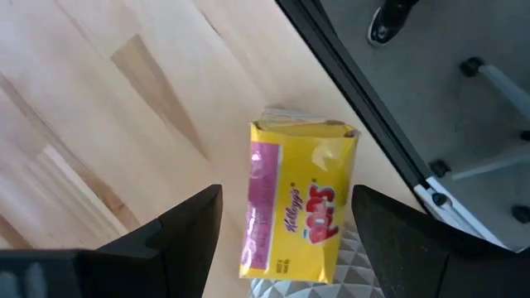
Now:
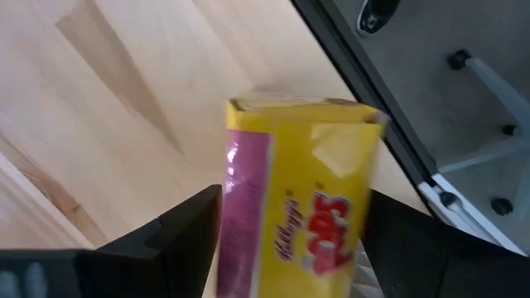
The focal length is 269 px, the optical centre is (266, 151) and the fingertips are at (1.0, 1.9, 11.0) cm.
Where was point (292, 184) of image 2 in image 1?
[295, 178]
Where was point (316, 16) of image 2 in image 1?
[321, 45]
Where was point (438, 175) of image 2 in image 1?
[431, 178]
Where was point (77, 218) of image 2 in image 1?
[122, 214]
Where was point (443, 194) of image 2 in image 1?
[435, 194]
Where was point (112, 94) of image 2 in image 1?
[153, 113]
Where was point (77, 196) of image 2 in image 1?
[122, 196]
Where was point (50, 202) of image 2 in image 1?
[101, 201]
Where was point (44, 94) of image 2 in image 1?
[98, 114]
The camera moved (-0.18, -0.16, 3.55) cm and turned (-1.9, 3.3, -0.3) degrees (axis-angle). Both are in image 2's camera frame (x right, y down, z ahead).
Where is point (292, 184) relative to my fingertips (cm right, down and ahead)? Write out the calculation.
Same point in image 1: (295, 178)
Lens distortion: small
Without the rotation = (295, 178) rotated by (1.9, -3.3, 0.3) degrees = (279, 169)
Shift in y = 169 - 184 = -15 px
Pixels from centre = 169 - 151 = 18 px
Depth = (focal length * move down - pixels from centre * move ahead) / shift = (269 * (-0.16) - 18 * 3.55) / (-15) = (-43.04 - 63.9) / (-15) = -106.94 / (-15) = 7.1 cm
Right of the camera = (x - centre x) * depth / focal length = (292 - 266) * 7.1 / 269 = 0.7 cm
Down from the camera = (y - centre y) * depth / focal length = (184 - 151) * 7.1 / 269 = 0.9 cm
From the fingertips = (right, down, depth) - fingertips = (0.7, 0.9, 7.1) - (1.0, 1.9, 11.0) = (-0.3, -1.0, -3.9) cm
Between the fingers? no
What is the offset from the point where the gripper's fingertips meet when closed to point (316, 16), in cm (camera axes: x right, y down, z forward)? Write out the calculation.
Same point in image 1: (321, 45)
Lens distortion: small
Without the rotation = (321, 45) rotated by (1.9, -3.3, 0.3) degrees = (306, 36)
Shift in y = 36 - 16 = 20 px
Pixels from centre = 36 - 151 = -115 px
Depth = (focal length * move down - pixels from centre * move ahead) / shift = (269 * (-0.16) - (-115) * 3.55) / 20 = (-43.04 - (-408.25)) / 20 = 365.21 / 20 = 18.3 cm
Right of the camera = (x - centre x) * depth / focal length = (316 - 266) * 18.3 / 269 = 3.4 cm
Down from the camera = (y - centre y) * depth / focal length = (16 - 151) * 18.3 / 269 = -9.2 cm
From the fingertips = (right, down, depth) - fingertips = (3.4, -9.2, 18.3) - (1.0, 1.9, 11.0) = (2.4, -11.1, 7.3) cm
Between the fingers? no
